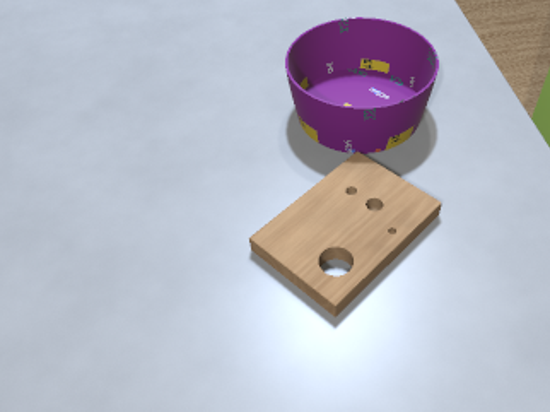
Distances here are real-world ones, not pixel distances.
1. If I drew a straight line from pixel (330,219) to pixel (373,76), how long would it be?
0.177m
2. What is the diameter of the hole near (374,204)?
0.012m
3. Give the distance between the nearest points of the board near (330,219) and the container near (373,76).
0.009m
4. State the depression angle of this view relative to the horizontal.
49 degrees
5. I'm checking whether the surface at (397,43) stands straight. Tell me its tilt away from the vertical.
7 degrees
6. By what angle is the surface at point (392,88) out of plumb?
90 degrees
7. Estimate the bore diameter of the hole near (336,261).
0.023m
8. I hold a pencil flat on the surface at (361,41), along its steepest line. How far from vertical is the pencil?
8 degrees
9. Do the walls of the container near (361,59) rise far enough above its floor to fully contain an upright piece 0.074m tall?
nope
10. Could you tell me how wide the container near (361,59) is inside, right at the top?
0.116m
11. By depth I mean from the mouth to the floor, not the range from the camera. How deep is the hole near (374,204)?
0.007m
